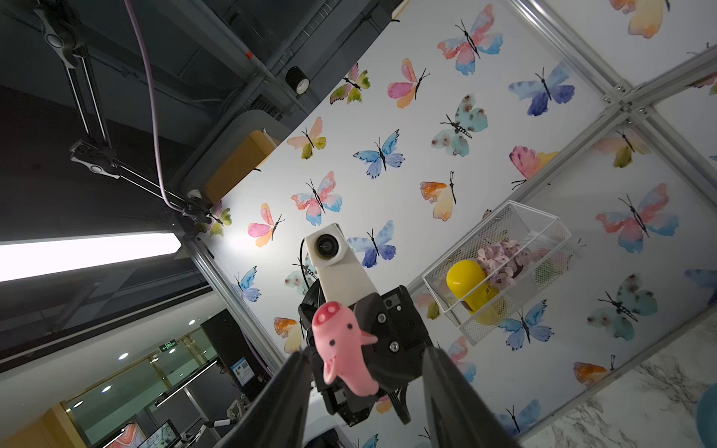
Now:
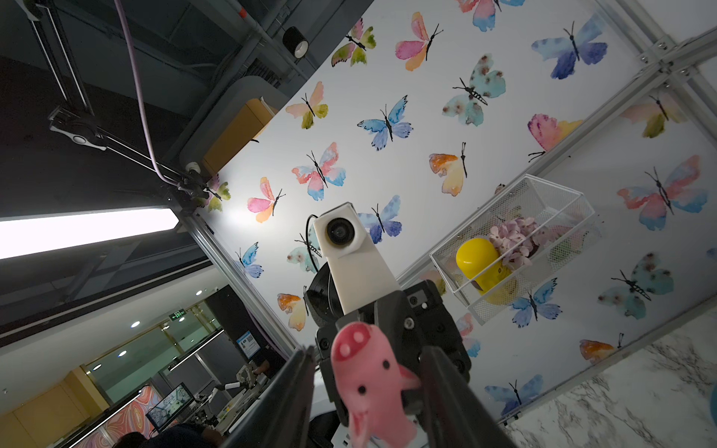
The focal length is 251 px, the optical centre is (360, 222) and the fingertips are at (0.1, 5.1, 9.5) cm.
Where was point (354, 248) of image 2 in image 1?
[338, 259]
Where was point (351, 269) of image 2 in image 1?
[336, 277]
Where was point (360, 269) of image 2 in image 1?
[343, 278]
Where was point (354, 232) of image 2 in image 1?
[338, 245]
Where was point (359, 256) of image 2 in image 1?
[343, 267]
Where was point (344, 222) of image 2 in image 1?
[330, 238]
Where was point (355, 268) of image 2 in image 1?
[339, 276]
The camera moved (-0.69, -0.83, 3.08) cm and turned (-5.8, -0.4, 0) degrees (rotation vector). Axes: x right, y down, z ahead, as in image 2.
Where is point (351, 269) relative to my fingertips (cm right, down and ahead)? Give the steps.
In image 1: (336, 277)
Lens distortion: small, but non-square pixels can throw off triangulation
Estimated depth ≈ 17.3 cm
Right of the camera ≈ -0.6 cm
Down from the camera ≈ 3.0 cm
From the fingertips = (right, down, depth) - fingertips = (-0.6, 3.0, 17.3) - (0.1, 5.1, 9.5) = (-0.7, -2.1, 7.8) cm
Would closing now pinch that exact spot? no
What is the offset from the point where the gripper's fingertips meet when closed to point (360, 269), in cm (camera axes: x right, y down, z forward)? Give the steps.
In image 1: (343, 278)
Lens distortion: small, but non-square pixels can throw off triangulation
Estimated depth ≈ 17.2 cm
Right of the camera ≈ 0.0 cm
Down from the camera ≈ 3.0 cm
From the fingertips = (right, down, depth) - fingertips = (0.0, 3.0, 17.2) - (0.1, 5.1, 9.5) = (-0.1, -2.1, 7.7) cm
Would closing now pinch that exact spot? no
